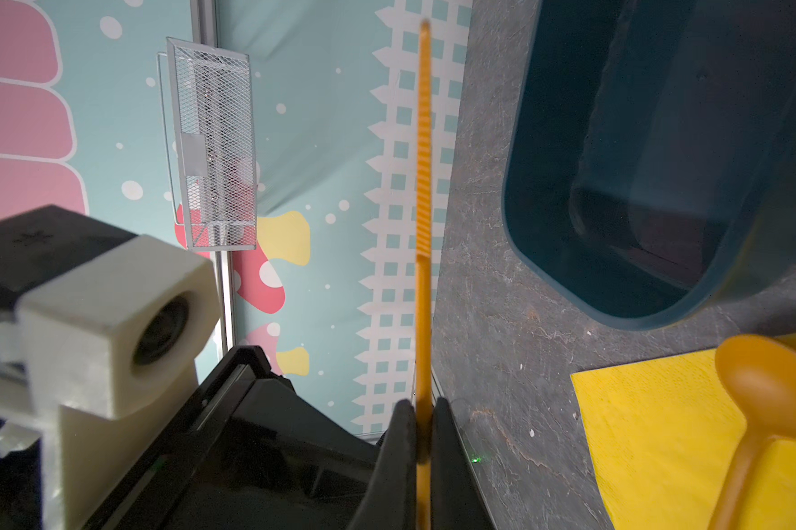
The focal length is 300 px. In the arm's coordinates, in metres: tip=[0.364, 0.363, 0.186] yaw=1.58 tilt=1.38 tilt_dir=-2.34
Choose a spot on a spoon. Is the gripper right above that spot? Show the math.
Spoon: at (782, 391)
Where the gripper would land: (420, 420)
Offset right in the image ~ 0.010 m
Offset up in the image ~ 0.004 m
Image right, in the arm's axes = (cos(yaw), sin(yaw)) = (cos(1.58), sin(1.58)) = (-0.009, 1.000)
Image up, in the arm's axes = (-sin(yaw), cos(yaw)) = (-1.000, -0.009)
Move = offset right * image right + offset up * image up = 0.010 * (-0.009, 1.000) + 0.004 * (-1.000, -0.009) = (-0.004, 0.010) m
New position = tip + move = (0.364, 0.363) + (-0.004, 0.010) = (0.360, 0.373) m
Length of the move = sqrt((-0.004)**2 + 0.010**2) = 0.011 m
Lined up (within 0.02 m)? 0.011 < 0.02, so yes
